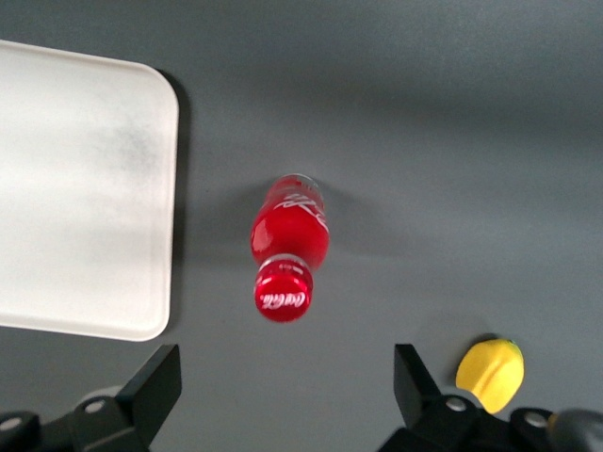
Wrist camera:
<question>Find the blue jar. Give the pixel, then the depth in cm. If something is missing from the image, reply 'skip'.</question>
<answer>skip</answer>
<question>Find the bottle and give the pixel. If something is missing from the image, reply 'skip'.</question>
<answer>(x=289, y=235)</answer>
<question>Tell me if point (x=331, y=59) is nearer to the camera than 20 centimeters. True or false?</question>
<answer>False.</answer>
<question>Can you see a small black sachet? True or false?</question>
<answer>False.</answer>
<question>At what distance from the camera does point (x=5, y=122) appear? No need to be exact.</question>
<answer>31 centimeters.</answer>
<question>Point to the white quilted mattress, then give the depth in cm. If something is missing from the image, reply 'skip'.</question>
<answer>skip</answer>
